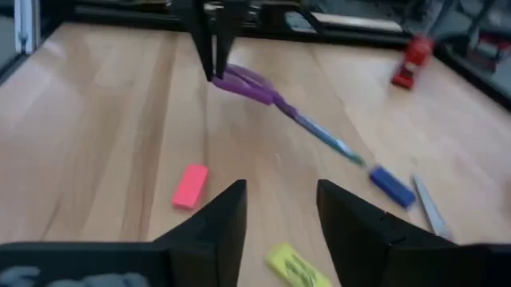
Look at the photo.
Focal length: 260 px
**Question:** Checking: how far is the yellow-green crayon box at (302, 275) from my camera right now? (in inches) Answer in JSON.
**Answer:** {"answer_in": 7.3}

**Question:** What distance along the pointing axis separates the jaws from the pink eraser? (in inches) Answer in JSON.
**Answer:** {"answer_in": 3.6}

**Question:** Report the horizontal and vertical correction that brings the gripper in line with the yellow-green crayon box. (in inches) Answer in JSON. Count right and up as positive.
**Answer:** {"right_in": 0.9, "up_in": -3.8}

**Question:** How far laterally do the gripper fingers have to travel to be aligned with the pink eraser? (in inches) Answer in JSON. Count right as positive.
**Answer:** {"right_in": -2.8}

